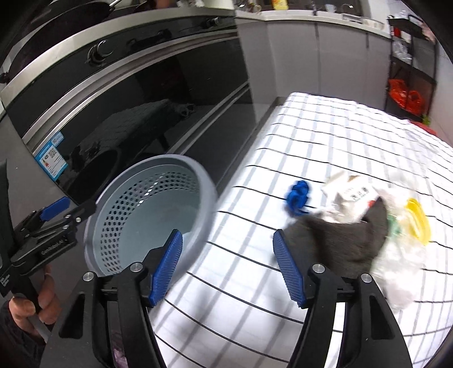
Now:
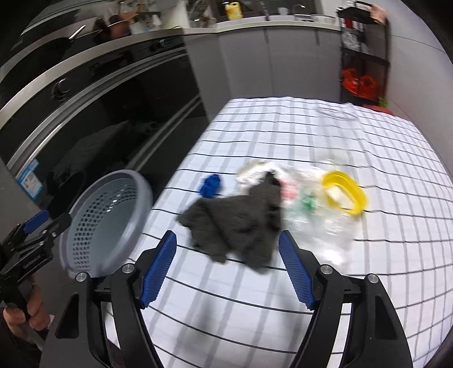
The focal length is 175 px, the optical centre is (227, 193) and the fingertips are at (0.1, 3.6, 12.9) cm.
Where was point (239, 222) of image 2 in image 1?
[356, 251]
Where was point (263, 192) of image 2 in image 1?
[383, 222]
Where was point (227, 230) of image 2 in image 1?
[338, 257]
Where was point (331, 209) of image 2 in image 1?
[413, 238]
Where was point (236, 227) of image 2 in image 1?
[351, 256]
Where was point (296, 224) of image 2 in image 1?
[387, 252]
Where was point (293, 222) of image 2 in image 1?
[385, 249]
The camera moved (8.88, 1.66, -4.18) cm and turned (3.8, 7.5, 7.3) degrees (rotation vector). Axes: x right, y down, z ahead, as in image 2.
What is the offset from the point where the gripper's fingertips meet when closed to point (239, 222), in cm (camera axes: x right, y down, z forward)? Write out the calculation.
Match in image 1: (356, 251)
Lens distortion: too large to triangulate
Depth ≈ 16.4 cm
Right of the camera = (x - centre x) * depth / focal length = (239 - 227) * 16.4 / 175 = 1.1 cm
Down from the camera = (y - centre y) * depth / focal length = (222 - 193) * 16.4 / 175 = 2.7 cm
From the fingertips = (right, down, depth) - fingertips = (1.1, 2.7, 16.4) - (0.1, 3.6, 12.9) = (1.0, -0.9, 3.5) cm
Between the fingers? no
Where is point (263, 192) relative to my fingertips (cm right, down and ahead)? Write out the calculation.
Match in image 1: (383, 222)
Lens distortion: too large to triangulate
Depth ≈ 16.2 cm
Right of the camera = (x - centre x) * depth / focal length = (263 - 227) * 16.2 / 175 = 3.3 cm
Down from the camera = (y - centre y) * depth / focal length = (192 - 193) * 16.2 / 175 = -0.1 cm
From the fingertips = (right, down, depth) - fingertips = (3.3, -0.1, 16.2) - (0.1, 3.6, 12.9) = (3.2, -3.7, 3.3) cm
Between the fingers? no
